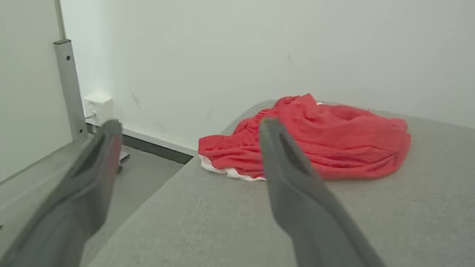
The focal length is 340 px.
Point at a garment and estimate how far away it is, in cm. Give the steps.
Pixel: (320, 140)
Opposite edges: (205, 137), (410, 137)
Size in the image = 410 − 205 = 205 px
Physical size ≈ 23.8 cm
Distance = focal length × physical size / size in the image = 340 × 23.8 / 205 = 39.5 cm
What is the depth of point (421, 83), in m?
0.63
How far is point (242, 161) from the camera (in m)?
0.39
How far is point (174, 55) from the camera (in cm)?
90.0
